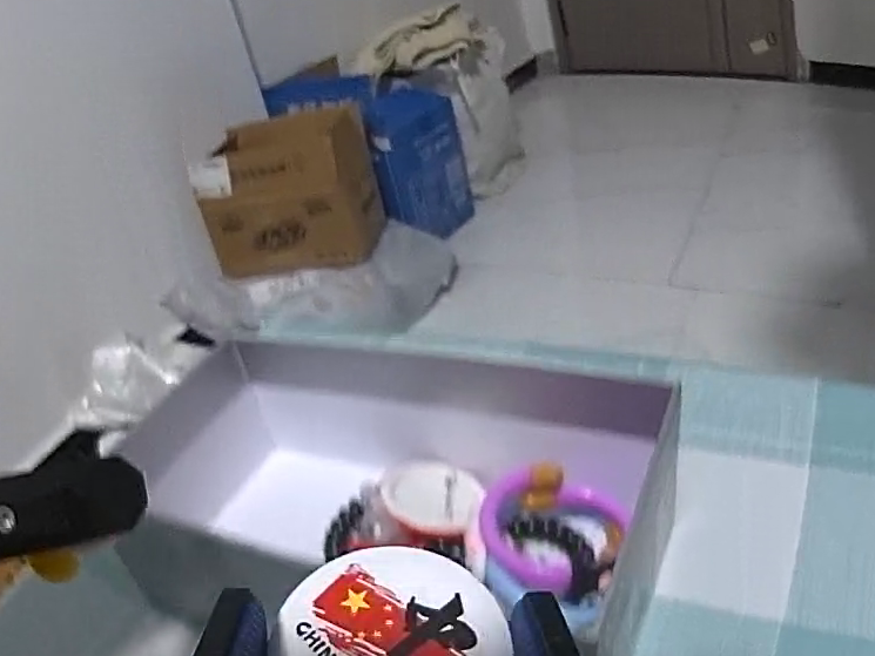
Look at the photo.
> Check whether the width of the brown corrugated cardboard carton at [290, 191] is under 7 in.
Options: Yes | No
No
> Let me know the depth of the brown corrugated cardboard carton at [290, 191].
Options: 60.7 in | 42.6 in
42.6 in
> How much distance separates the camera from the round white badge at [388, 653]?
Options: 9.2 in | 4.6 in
4.6 in
